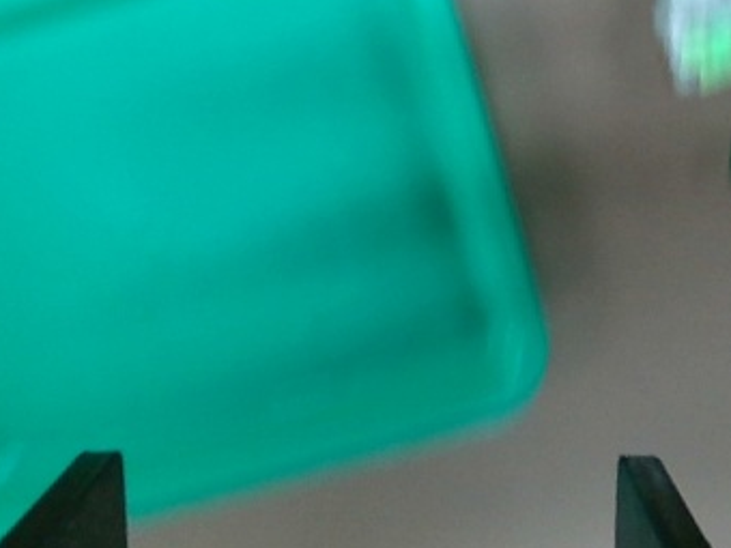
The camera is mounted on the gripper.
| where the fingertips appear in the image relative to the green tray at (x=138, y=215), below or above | Below. |
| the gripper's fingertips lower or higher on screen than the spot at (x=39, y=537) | Higher. |
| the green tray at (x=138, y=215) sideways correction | Left 127 mm. |
